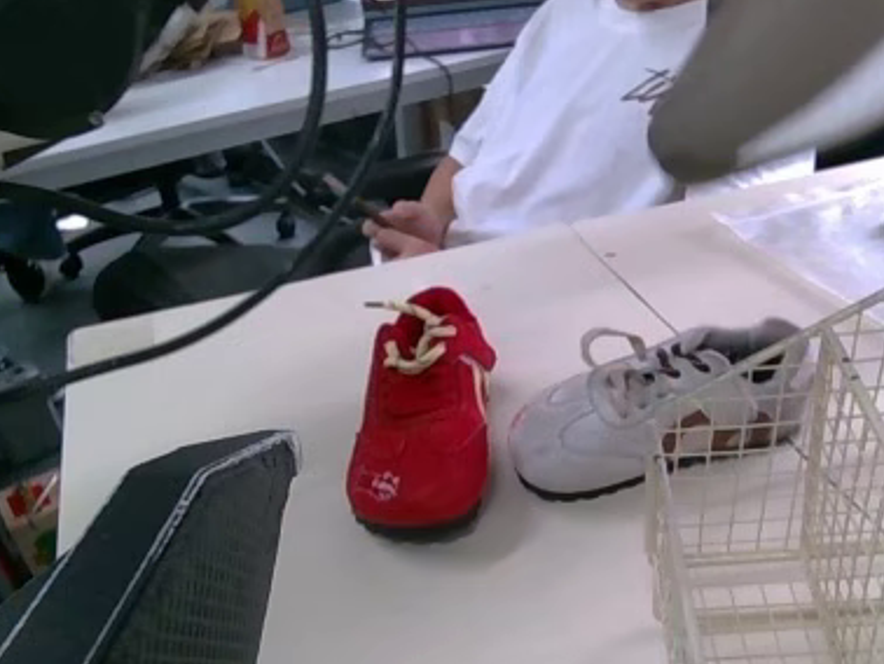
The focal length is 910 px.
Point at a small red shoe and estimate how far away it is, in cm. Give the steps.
Position in the image: (419, 461)
Edges: (365, 410), (484, 417)
Apparent size = sqrt((484 - 365)^2 + (417 - 410)^2) = 119 px
Actual size ≈ 6.1 cm
Distance = focal length * actual size / apparent size = 910 * 6.1 / 119 = 46.6 cm
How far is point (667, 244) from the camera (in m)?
0.693
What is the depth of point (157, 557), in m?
0.067
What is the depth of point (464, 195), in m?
1.023
